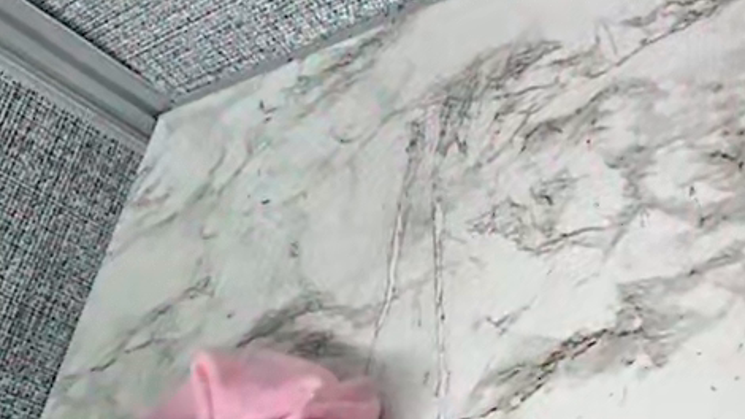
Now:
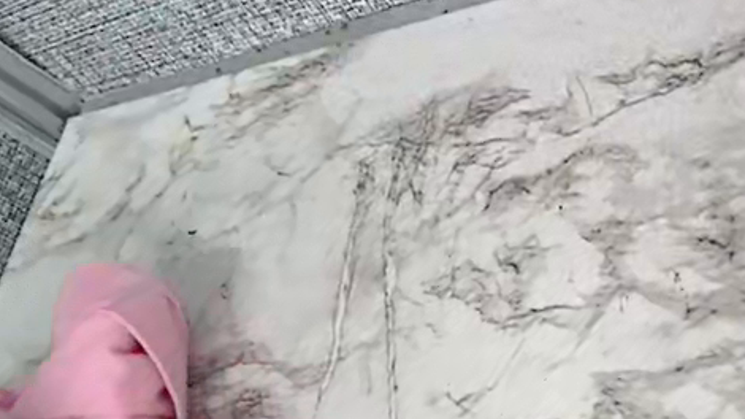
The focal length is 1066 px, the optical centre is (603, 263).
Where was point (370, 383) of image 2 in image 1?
[420, 315]
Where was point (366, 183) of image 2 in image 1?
[418, 140]
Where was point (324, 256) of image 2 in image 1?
[380, 209]
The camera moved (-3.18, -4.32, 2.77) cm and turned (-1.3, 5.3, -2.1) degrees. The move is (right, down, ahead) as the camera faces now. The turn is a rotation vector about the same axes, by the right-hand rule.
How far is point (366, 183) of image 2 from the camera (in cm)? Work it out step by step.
Same point in image 1: (418, 140)
Lens distortion: small, but non-square pixels can throw off triangulation
Estimated depth ~ 55.5 cm
